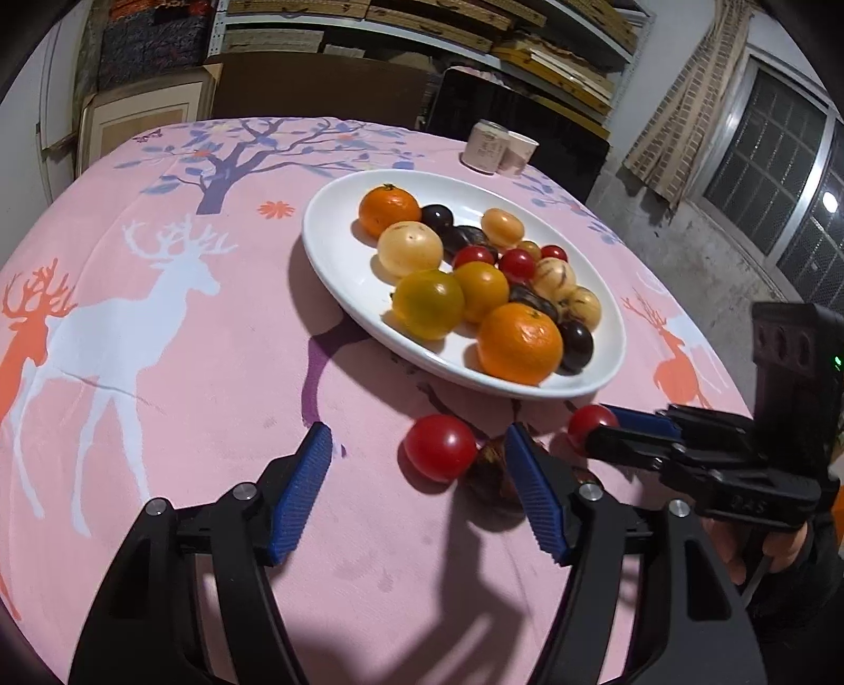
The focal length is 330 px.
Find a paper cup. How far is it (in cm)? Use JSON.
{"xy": [520, 148], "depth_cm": 48.1}
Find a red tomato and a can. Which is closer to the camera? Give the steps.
Red tomato: pixel (441, 448), depth ≈ 12.9 cm
Can: pixel (485, 150), depth ≈ 46.5 cm
Depths: 12.9 < 46.5
Closer: red tomato
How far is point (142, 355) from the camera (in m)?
0.124
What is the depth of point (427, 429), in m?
0.134
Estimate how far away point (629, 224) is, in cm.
136.1
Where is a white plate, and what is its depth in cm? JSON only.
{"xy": [341, 253], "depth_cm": 21.0}
